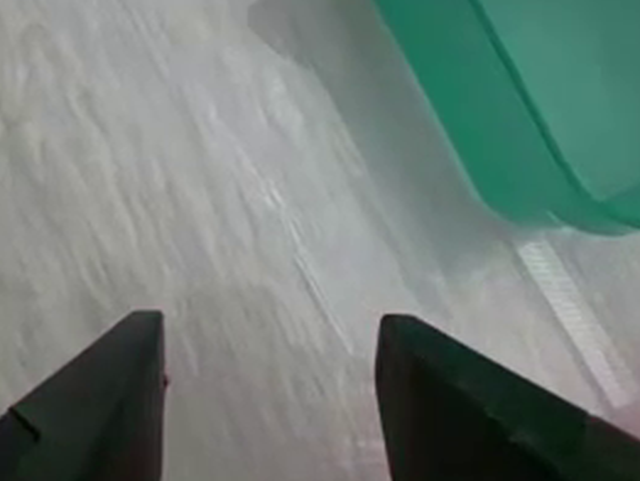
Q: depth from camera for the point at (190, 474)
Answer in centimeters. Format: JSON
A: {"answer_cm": 22.1}
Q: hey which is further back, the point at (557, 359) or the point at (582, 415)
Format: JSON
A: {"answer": "point at (557, 359)"}
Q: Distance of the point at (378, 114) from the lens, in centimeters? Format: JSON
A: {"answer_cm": 23.7}
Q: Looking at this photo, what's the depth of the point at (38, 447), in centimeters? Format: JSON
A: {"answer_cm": 6.5}
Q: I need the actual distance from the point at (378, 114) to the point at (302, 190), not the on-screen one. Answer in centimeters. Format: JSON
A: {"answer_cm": 3.2}
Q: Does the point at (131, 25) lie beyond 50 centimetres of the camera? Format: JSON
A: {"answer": false}
